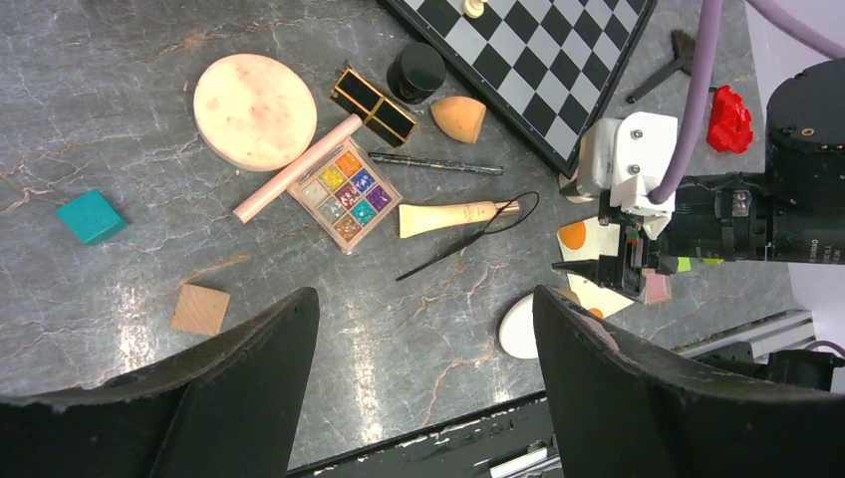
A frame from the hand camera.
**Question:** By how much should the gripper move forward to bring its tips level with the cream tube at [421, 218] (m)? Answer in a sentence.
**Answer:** The approach depth from the fingertips to the cream tube at [421, 218] is about 0.177 metres.

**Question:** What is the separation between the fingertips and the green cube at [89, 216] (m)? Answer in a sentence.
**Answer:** The Euclidean distance from the gripper fingertips to the green cube at [89, 216] is 0.241 metres.

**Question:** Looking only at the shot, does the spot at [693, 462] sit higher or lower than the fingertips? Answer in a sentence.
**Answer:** In the shot, the spot at [693, 462] appears lower than the fingertips.

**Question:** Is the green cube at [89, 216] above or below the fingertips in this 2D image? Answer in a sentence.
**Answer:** In the 2D image, the green cube at [89, 216] is above the fingertips.

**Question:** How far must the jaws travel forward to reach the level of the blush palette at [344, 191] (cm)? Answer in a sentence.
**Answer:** The approach depth from the fingertips to the blush palette at [344, 191] is about 18.0 centimetres.

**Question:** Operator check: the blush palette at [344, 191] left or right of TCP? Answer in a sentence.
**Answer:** Aligning the TCP with the blush palette at [344, 191] requires a shift to the left.

